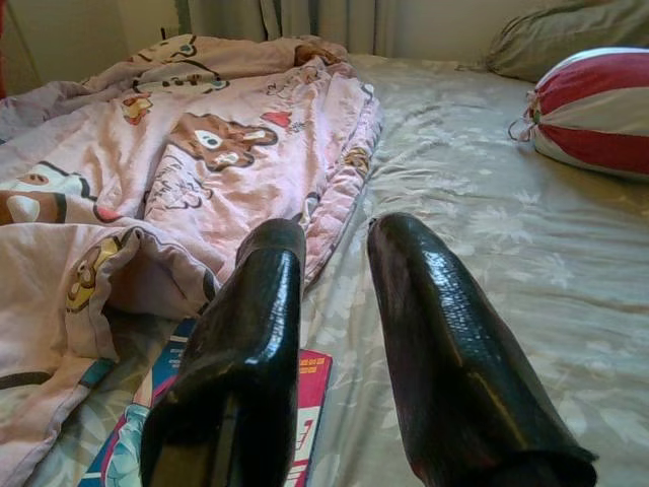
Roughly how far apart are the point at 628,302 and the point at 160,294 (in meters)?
0.50

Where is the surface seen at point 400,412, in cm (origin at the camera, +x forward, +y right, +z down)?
(8.0, 1.6, 3.4)

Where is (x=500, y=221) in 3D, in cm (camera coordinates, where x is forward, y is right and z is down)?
(57.7, 25.9, -2.6)

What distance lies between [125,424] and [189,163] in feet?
1.32

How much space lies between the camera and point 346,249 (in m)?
0.51

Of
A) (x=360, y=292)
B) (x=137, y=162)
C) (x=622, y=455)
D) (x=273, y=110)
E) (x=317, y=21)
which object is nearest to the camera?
(x=622, y=455)

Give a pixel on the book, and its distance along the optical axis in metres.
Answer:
[305, 407], 0.322 metres

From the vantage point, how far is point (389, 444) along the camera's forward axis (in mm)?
310

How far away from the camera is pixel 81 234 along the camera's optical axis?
0.38 meters

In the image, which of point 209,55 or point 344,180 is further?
point 209,55

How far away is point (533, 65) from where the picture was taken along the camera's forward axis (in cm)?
110.4

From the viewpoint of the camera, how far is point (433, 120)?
35.03 inches

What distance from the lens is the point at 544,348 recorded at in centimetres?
39.4

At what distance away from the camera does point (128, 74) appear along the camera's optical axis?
35.54 inches

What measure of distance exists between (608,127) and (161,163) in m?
0.69

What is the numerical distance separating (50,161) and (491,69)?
114.6 cm

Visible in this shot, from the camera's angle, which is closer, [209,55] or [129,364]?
[129,364]

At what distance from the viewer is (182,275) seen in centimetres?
35.5
